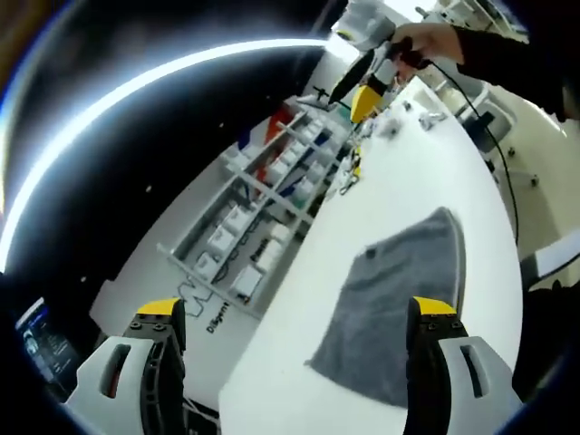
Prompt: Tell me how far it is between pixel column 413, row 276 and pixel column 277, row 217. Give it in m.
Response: 3.117

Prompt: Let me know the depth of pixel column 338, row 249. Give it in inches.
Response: 28.8

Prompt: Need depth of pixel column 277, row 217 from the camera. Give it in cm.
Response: 337.2

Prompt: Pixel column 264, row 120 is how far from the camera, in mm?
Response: 4536

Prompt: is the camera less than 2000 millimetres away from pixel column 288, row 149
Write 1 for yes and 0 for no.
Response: 0

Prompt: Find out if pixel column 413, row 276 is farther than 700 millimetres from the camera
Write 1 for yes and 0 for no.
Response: 0

